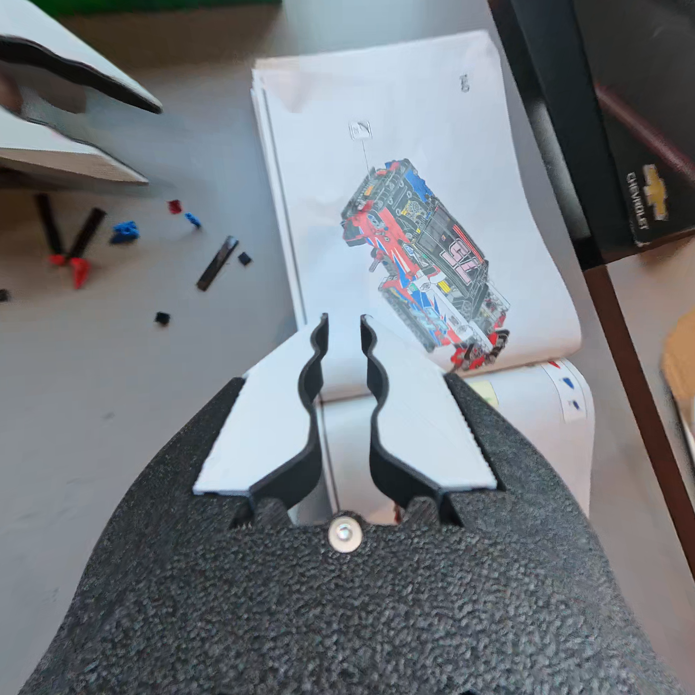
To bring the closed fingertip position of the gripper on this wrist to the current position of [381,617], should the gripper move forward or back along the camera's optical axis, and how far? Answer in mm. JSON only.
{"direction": "back", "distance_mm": 110}

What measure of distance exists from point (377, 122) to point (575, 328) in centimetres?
21.3

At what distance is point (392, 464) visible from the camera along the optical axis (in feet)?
0.226

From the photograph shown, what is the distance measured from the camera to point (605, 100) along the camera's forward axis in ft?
0.773

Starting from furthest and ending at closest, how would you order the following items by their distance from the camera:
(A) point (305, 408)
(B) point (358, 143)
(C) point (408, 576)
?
(B) point (358, 143)
(A) point (305, 408)
(C) point (408, 576)

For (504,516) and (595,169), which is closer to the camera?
(504,516)

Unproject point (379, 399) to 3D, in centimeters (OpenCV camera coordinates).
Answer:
(1.1, 1.9, 10.5)

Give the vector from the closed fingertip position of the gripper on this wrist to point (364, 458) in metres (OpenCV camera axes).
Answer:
(0.012, 0.090, 0.046)

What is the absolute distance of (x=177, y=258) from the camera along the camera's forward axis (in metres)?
0.229

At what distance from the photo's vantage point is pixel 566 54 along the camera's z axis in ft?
0.798

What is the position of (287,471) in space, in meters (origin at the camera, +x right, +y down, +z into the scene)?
(-0.014, 0.028, 0.066)

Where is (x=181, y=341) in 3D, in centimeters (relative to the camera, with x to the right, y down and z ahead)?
(-13.0, -0.5, 22.8)

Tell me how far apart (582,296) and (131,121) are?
0.388m

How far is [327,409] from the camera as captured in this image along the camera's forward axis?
0.208 metres

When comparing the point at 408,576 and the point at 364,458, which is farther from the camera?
the point at 364,458

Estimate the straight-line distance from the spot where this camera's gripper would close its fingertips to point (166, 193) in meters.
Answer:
0.194

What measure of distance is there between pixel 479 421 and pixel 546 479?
0.019m

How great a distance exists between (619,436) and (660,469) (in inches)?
1.70

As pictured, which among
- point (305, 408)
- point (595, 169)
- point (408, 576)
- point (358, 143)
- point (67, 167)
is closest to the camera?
point (408, 576)

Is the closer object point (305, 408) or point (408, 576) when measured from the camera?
point (408, 576)

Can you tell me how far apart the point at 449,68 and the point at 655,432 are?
339 millimetres

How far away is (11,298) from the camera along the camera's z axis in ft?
0.734

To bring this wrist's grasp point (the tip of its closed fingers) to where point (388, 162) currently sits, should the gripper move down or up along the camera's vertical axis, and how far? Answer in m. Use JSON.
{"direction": "up", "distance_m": 0.124}

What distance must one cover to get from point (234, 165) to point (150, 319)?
0.455 feet

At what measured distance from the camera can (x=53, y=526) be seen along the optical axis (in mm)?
220

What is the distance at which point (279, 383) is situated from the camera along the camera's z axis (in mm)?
92

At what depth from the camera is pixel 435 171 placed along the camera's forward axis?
21.9 centimetres
